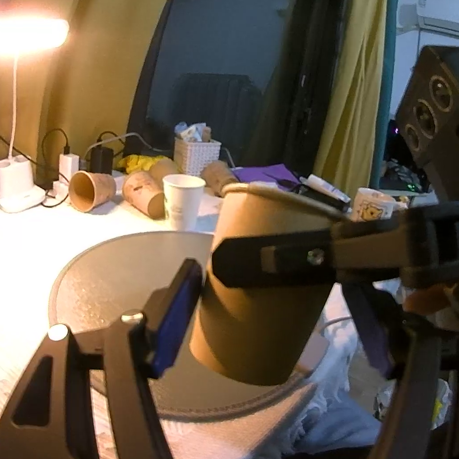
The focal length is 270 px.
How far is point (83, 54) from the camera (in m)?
0.389
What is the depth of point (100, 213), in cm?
41.8
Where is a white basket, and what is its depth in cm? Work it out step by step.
Position in the image: (191, 157)
Opposite edges: (173, 156), (218, 159)
Size in the image = √((218 − 173)² + (159 − 156)²) = 45 px
Real size ≈ 11.6 cm
Distance from the camera = focal length × real size ÷ size in the image = 270 × 11.6 ÷ 45 = 69.6 cm
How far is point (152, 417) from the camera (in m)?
0.041
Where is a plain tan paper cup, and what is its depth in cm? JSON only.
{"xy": [89, 189], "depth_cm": 42.5}
